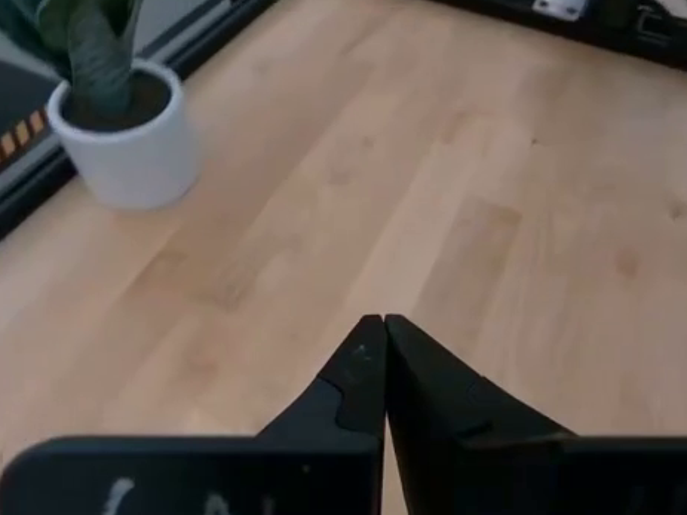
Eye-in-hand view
Query: camera to the spot at pixel (380,28) distance pls
Result: 56.7 cm
Query: camera to the spot at pixel (76,135) distance pls
Result: 32.8 cm
Query: camera to the spot at pixel (12,67) distance pls
Result: 207.5 cm
